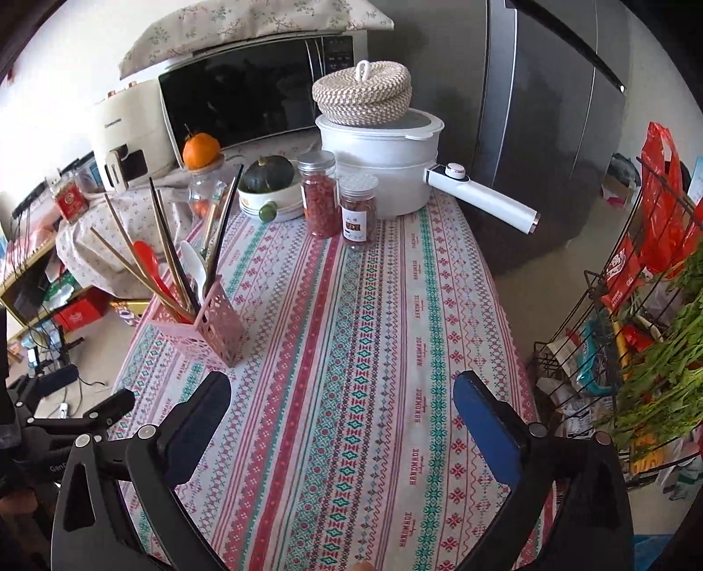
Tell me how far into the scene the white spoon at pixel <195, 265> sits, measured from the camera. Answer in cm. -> Roughly 25.9 cm.
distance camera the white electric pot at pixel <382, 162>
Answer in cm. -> Roughly 39.0 cm.
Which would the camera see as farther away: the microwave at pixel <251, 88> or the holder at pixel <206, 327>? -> The microwave.
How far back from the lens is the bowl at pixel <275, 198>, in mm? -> Roughly 447 mm.
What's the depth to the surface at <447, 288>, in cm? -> Roughly 38.4 cm.
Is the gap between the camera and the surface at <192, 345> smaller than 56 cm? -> Yes.
